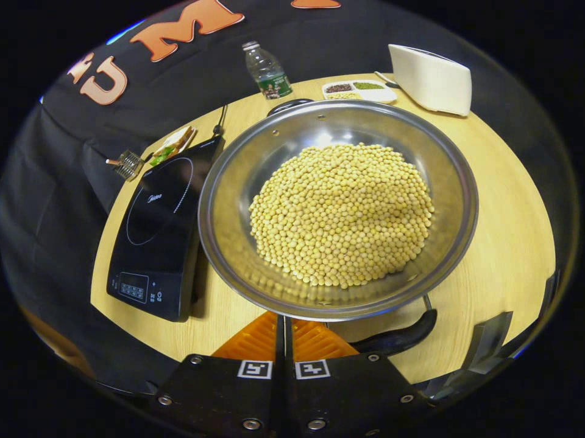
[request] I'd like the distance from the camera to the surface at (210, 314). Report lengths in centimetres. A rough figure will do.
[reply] 20 centimetres.
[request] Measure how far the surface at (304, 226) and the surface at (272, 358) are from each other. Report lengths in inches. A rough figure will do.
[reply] 6 inches.
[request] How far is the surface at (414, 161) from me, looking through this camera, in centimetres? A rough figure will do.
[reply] 18 centimetres.
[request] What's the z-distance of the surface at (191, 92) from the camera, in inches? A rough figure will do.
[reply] 19 inches.
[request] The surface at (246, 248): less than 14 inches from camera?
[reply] Yes.
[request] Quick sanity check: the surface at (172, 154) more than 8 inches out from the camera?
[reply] Yes.
